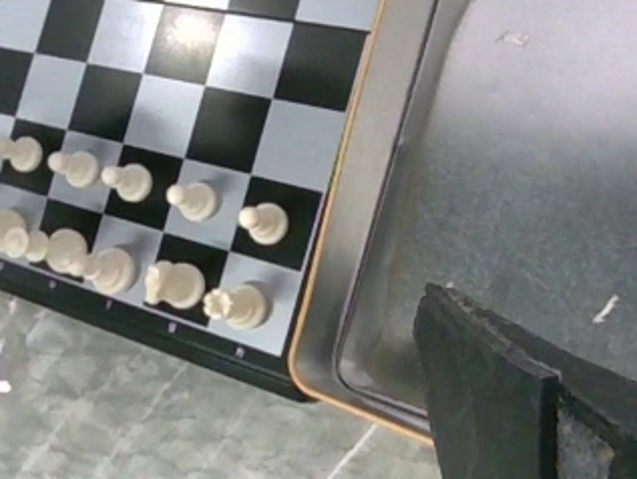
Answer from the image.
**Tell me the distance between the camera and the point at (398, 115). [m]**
0.338 m.

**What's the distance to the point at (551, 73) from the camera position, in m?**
0.327 m.

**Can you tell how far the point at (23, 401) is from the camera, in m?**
0.393 m.

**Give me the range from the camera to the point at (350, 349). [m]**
0.337 m.

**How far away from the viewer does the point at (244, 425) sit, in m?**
0.355 m.

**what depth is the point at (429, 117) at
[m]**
0.340 m.

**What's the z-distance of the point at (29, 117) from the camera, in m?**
0.390 m.

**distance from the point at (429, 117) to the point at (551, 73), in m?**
0.046 m.

